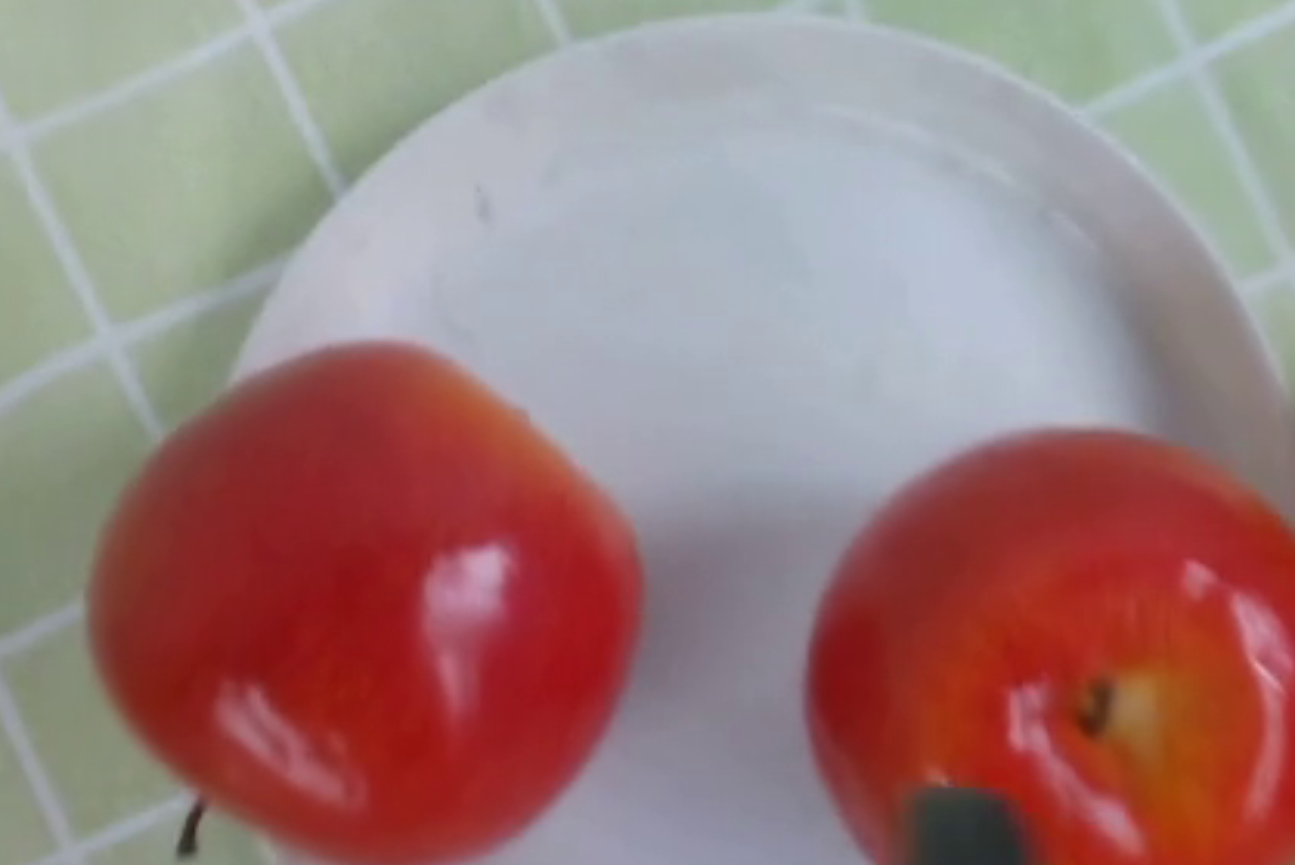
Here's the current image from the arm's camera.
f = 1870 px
- From what you can see on screen, is the free apple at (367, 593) up or down from the white plate at (772, 258)?
- Down.
- Is the free apple less wide than 40 millimetres?
- No.
- Moving the free apple toward the white plate at (772, 258): is that a move to the left or to the right in this view?
- Right.
